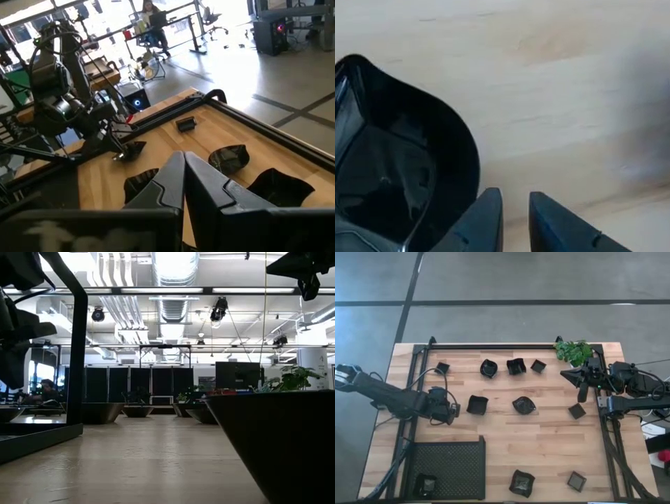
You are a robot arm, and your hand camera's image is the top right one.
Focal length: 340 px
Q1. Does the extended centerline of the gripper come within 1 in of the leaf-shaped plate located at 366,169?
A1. No.

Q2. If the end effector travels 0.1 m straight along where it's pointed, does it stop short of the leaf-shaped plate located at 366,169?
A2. No.

